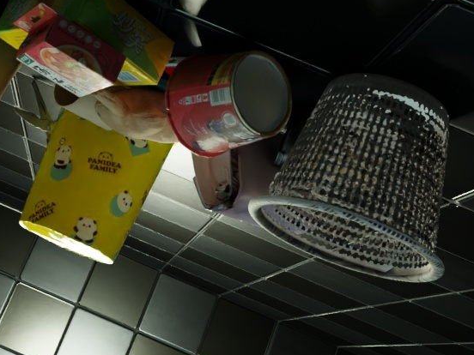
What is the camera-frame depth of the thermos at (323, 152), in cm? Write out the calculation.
Opposite edges: (279, 166), (384, 166)
Real span parallel to the image plane: about 14.6 cm
Apparent span = 384 - 279 = 105 px
Focal length: about 790 px
Depth = focal length * real span / apparent span = 790 * 14.6 / 105 = 109.8 cm
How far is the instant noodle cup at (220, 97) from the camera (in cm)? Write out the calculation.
Opposite edges: (165, 103), (291, 103)
Real span parallel to the image plane: about 16.0 cm
Apparent span = 291 - 165 = 126 px
Depth = focal length * real span / apparent span = 790 * 16.0 / 126 = 100.3 cm
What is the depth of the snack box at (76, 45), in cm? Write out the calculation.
Opposite edges: (14, 22), (115, 84)
Real span parallel to the image plane: about 14.8 cm
Apparent span = sqrt((115 - 14)^2 + (84 - 22)^2) = 119 px
Depth = focal length * real span / apparent span = 790 * 14.8 / 119 = 98.3 cm
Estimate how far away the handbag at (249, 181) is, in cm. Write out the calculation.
Opposite edges: (192, 156), (285, 156)
Real span parallel to the image plane: about 13.6 cm
Apparent span = 285 - 192 = 93 px
Depth = focal length * real span / apparent span = 790 * 13.6 / 93 = 115.5 cm
